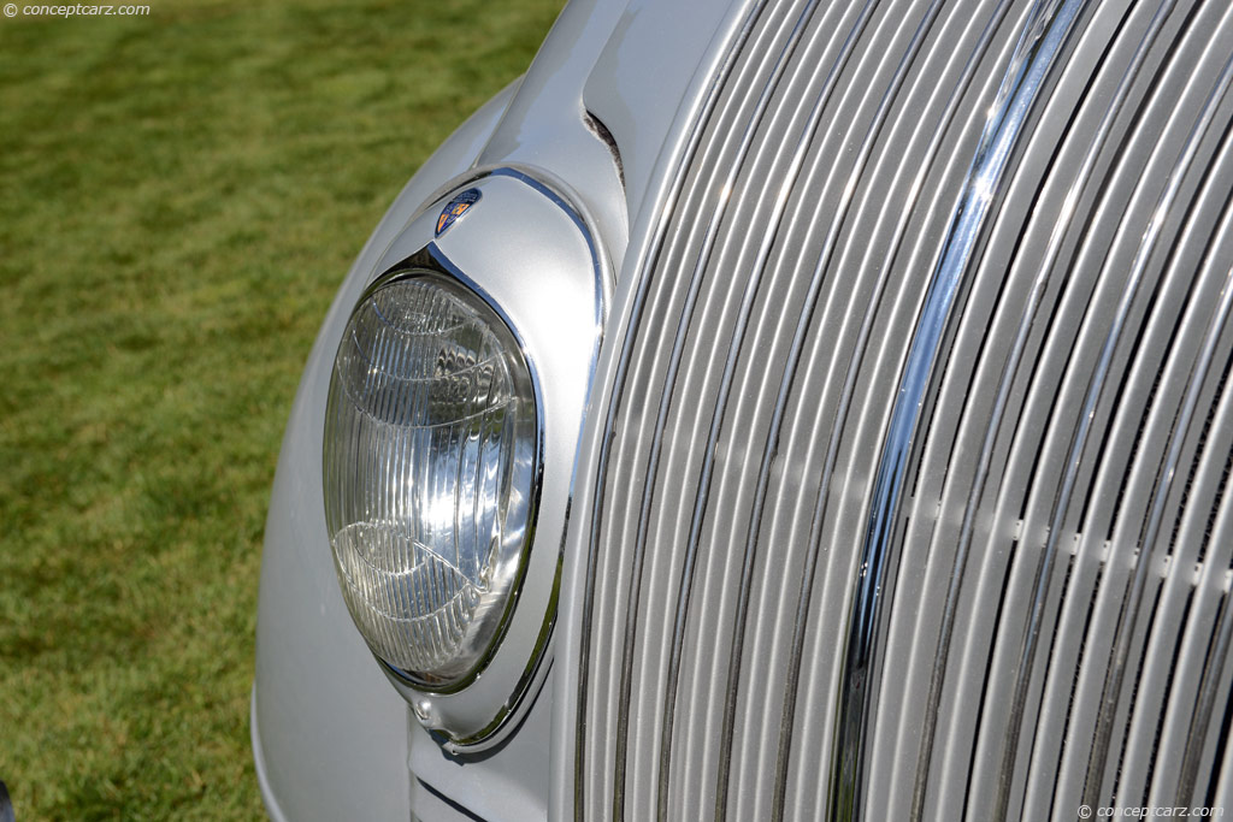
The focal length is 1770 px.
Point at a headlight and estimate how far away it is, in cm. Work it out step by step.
Pixel: (465, 444)
Endpoints: (435, 734), (495, 167)
Size in pixels = sqrt((495 - 435)**2 + (734 - 167)**2) = 570 px
Physical size ~ 32.6 cm
Depth = focal length * physical size / size in pixels = 1770 * 32.6 / 570 = 101.2 cm
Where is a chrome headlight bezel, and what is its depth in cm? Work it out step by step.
Pixel: (559, 360)
Endpoints: (500, 739), (524, 172)
Size in pixels = sqrt((524 - 500)**2 + (739 - 172)**2) = 568 px
Physical size ~ 32.4 cm
Depth = focal length * physical size / size in pixels = 1770 * 32.4 / 568 = 101.0 cm
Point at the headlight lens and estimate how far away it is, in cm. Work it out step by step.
Pixel: (428, 473)
Endpoints: (424, 270), (431, 687)
Size in pixels = sqrt((431 - 424)**2 + (687 - 270)**2) = 417 px
Physical size ~ 24.0 cm
Depth = focal length * physical size / size in pixels = 1770 * 24.0 / 417 = 101.9 cm
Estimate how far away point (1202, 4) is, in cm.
86.2
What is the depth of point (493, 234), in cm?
103.8
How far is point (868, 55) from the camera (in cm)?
96.2
